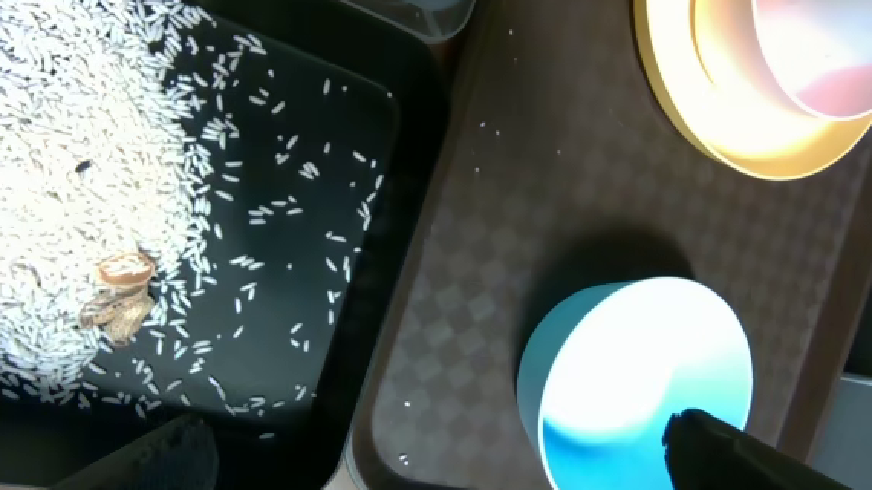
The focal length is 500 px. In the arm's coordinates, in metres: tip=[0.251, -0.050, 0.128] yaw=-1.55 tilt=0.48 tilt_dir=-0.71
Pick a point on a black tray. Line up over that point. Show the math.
Black tray: at (23, 443)
Spot straight below the gripper: (334, 307)
Gap right in the image ~ -0.117 m
Gap up in the image ~ -0.045 m
Image right, in the arm's axes = (cos(yaw), sin(yaw)) = (cos(-1.55), sin(-1.55)) = (0.021, -1.000)
Image up, in the arm's axes = (-sin(yaw), cos(yaw)) = (1.000, 0.021)
Move = gap right * image right + gap up * image up = -0.117 * (0.021, -1.000) + (-0.045) * (1.000, 0.021) = (-0.047, 0.116) m
New position = tip + move = (0.251, -0.050) + (-0.047, 0.116) = (0.204, 0.066) m
Length of the move = sqrt((-0.047)**2 + 0.116**2) = 0.125 m
Lined up already (within 0.02 m)? 0.125 >= 0.02, so no
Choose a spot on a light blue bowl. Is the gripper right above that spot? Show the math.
Light blue bowl: at (635, 359)
Spot straight below the gripper: (334, 307)
Gap right in the image ~ 0.162 m
Gap up in the image ~ -0.036 m
Image right, in the arm's axes = (cos(yaw), sin(yaw)) = (cos(-1.55), sin(-1.55)) = (0.021, -1.000)
Image up, in the arm's axes = (-sin(yaw), cos(yaw)) = (1.000, 0.021)
Move = gap right * image right + gap up * image up = 0.162 * (0.021, -1.000) + (-0.036) * (1.000, 0.021) = (-0.033, -0.163) m
New position = tip + move = (0.251, -0.050) + (-0.033, -0.163) = (0.218, -0.213) m
Length of the move = sqrt((-0.033)**2 + (-0.163)**2) = 0.166 m
Lined up (within 0.02 m)? 0.166 >= 0.02, so no
